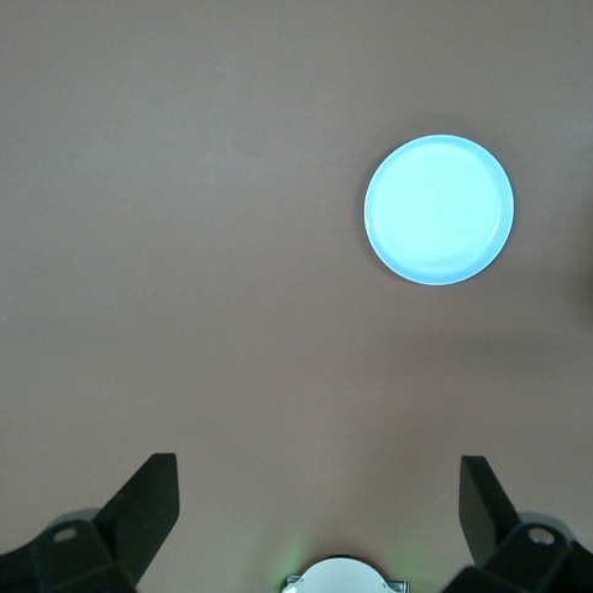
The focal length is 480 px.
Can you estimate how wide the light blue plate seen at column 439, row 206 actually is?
About 18.4 centimeters.
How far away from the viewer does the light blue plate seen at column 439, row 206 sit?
About 60.6 centimeters.
